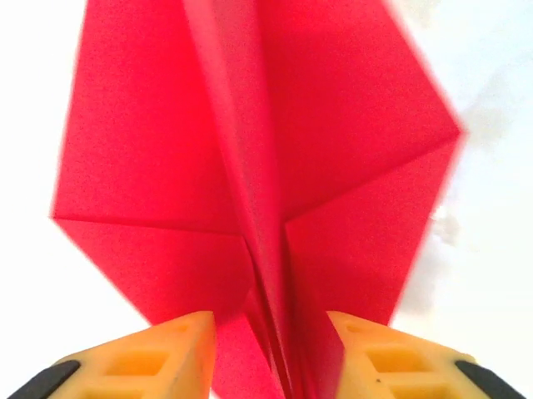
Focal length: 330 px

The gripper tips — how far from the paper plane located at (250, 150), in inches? 2.0
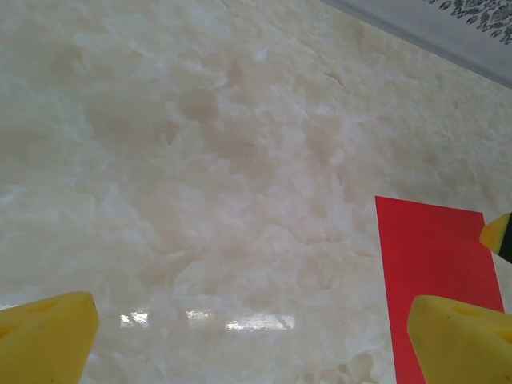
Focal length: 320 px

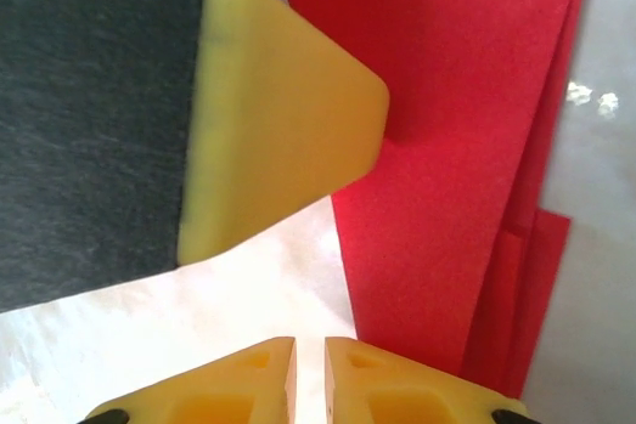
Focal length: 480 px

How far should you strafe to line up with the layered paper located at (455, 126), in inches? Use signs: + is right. 1.0
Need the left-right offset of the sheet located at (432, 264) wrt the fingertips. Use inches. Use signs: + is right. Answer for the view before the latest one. 8.0
